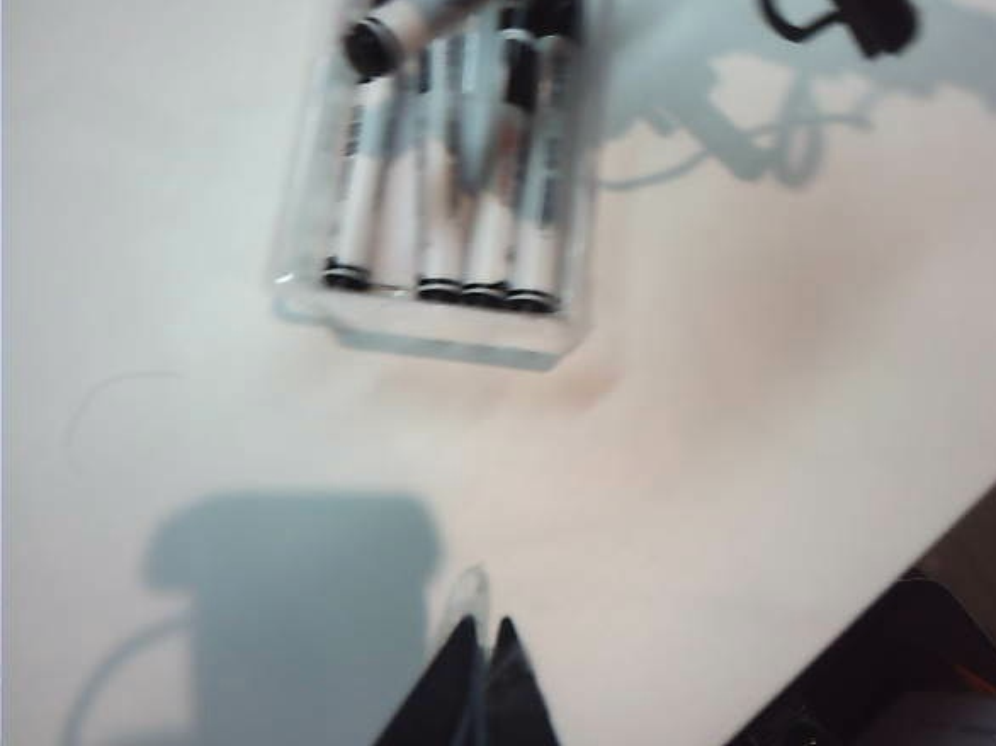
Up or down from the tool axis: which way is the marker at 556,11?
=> up
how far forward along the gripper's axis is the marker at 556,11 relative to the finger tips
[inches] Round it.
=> 10in
